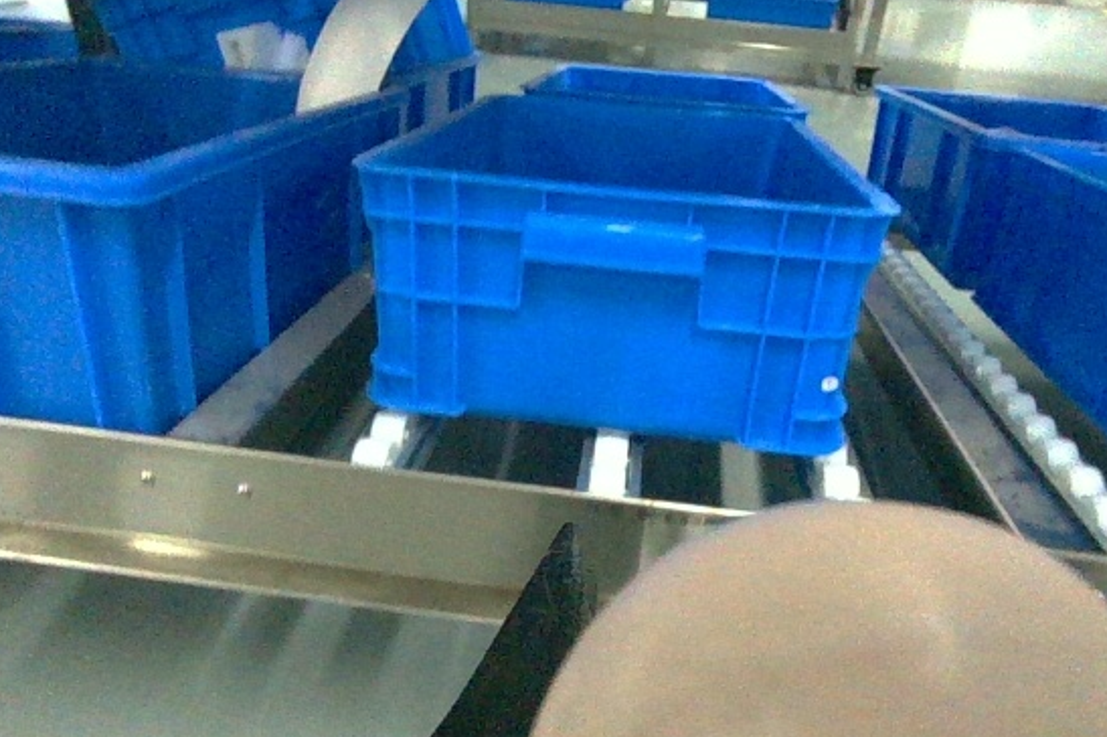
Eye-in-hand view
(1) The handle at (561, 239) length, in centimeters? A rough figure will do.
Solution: 10 centimeters
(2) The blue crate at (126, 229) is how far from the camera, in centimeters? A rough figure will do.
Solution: 42 centimeters
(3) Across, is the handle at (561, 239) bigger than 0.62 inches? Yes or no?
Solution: Yes
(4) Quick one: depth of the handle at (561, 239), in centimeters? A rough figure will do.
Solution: 47 centimeters
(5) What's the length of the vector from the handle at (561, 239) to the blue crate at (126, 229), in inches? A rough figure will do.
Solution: 9 inches
